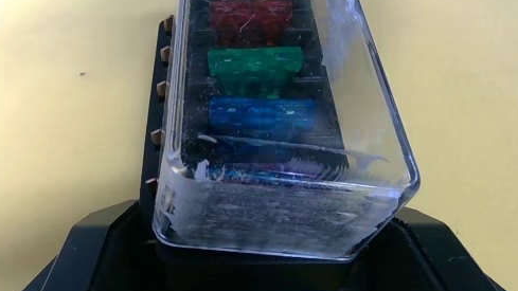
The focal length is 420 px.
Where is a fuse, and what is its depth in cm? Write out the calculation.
Position in the image: (261, 71)
Edges: (210, 72), (298, 72)
Size in the image = 298 - 210 = 88 px
Real size ≈ 1.9 cm
Distance = focal length × real size / size in the image = 420 × 1.9 / 88 = 9.1 cm
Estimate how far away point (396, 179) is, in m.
0.063
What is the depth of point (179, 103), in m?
0.079
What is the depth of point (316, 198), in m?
0.064
